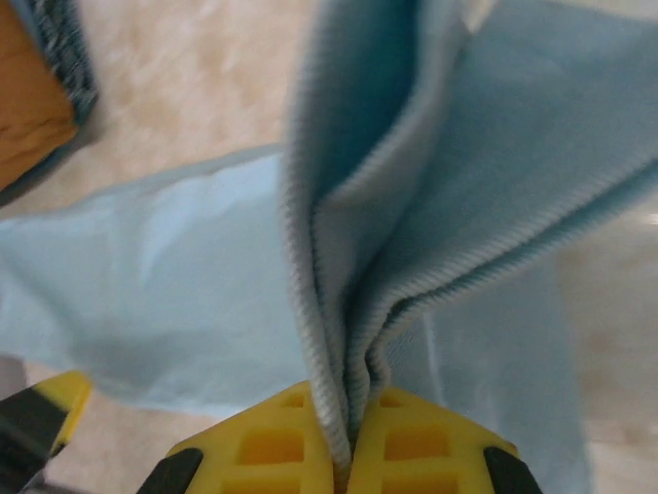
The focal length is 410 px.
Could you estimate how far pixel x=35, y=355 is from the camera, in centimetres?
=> 60 cm.
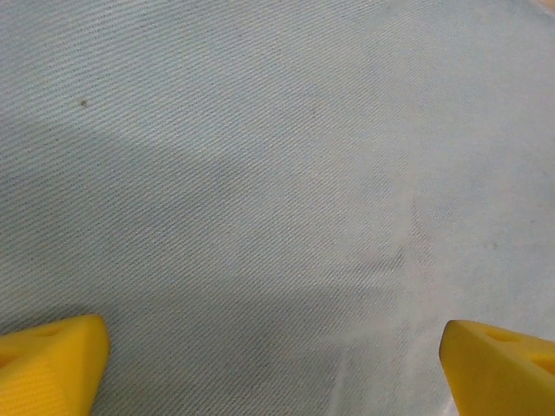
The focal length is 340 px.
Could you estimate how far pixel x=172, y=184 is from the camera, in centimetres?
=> 12 cm.
